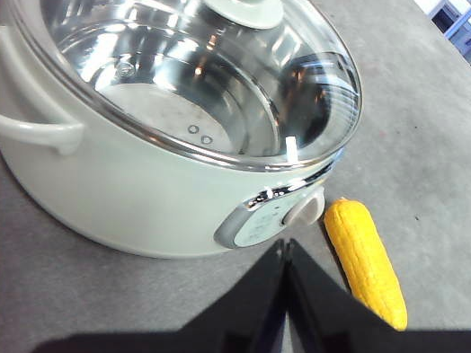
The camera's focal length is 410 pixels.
- After a quarter turn to the right, which edge would the corn be closer to, the top or bottom?
- Bottom
- Which side of the corn would you tap to send it away from the middle of the picture, right or left?
- Left
